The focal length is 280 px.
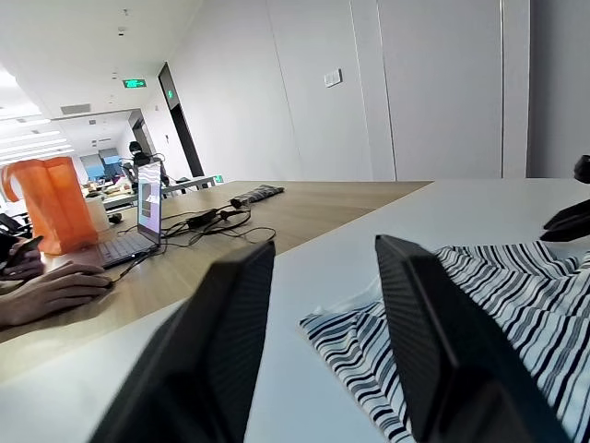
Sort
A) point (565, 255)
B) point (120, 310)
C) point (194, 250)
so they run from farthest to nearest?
point (194, 250) > point (120, 310) > point (565, 255)

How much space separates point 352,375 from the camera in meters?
0.257

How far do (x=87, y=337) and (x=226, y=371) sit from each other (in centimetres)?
48.3

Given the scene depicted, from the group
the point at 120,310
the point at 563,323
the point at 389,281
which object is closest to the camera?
the point at 389,281

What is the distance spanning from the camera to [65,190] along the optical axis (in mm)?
881

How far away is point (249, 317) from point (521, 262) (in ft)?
1.286

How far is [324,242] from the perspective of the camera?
55.8 centimetres

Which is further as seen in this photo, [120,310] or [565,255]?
[120,310]

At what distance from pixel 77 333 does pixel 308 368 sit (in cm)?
38.4

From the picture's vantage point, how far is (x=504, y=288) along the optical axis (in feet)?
1.033

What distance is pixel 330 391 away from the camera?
0.819 ft

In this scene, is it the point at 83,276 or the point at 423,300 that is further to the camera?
the point at 83,276

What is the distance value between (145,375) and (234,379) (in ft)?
0.067

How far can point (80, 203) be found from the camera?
2.990 feet

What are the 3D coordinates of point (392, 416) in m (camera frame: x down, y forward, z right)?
(0.137, 0.212, 0.064)

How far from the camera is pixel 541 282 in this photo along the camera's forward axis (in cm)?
30.6

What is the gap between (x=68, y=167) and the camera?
0.879 metres

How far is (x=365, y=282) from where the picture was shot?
0.390 m

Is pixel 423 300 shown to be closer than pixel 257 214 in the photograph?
Yes

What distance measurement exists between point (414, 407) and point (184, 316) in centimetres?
5.9

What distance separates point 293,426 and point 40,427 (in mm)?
260

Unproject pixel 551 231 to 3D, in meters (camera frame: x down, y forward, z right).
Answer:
(-0.006, 0.365, 0.319)

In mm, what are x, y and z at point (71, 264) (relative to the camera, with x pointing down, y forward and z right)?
(56, 549, -464)
